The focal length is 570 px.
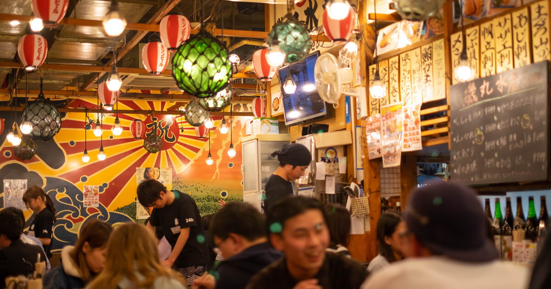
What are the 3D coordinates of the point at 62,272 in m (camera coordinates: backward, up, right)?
(-3.37, -0.76, -1.27)

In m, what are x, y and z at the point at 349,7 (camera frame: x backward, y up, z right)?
(-4.41, 1.07, 0.58)

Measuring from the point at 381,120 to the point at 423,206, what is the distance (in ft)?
15.6

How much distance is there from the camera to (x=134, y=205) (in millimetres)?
14281

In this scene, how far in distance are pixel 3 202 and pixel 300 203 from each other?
504 inches

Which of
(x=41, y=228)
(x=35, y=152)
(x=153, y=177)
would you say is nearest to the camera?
(x=41, y=228)

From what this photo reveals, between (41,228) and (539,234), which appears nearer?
(539,234)

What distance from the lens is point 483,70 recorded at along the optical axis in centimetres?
499

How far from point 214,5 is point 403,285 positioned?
3518 millimetres

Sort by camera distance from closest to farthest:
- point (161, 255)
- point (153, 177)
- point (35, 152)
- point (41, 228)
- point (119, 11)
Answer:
1. point (119, 11)
2. point (161, 255)
3. point (41, 228)
4. point (35, 152)
5. point (153, 177)

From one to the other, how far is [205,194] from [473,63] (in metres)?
10.6

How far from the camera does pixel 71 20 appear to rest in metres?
6.85

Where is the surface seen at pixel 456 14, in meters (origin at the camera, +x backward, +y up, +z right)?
(-5.50, 1.26, 1.76)

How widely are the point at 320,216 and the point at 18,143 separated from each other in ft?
32.5

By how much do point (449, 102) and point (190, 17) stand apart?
653cm

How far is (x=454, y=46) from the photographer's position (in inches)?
211

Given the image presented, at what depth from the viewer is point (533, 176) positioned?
4.32 metres

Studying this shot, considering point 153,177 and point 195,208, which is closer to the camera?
point 195,208

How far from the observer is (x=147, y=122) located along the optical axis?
14695mm

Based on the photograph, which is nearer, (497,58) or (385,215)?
(385,215)

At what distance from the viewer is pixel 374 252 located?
662 centimetres

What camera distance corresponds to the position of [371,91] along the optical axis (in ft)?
18.3

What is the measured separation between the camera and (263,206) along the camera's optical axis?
5.68 metres
